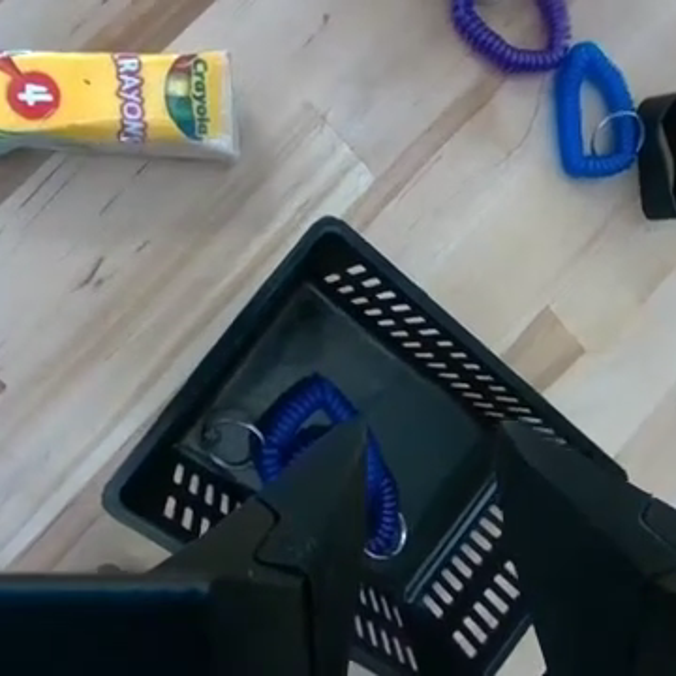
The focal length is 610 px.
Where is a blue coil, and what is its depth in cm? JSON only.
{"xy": [586, 66], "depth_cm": 26.2}
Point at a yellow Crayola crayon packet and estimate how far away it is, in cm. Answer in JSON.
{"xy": [145, 104], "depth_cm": 19.8}
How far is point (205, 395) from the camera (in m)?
0.232
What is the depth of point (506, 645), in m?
0.229
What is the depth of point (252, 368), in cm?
24.2
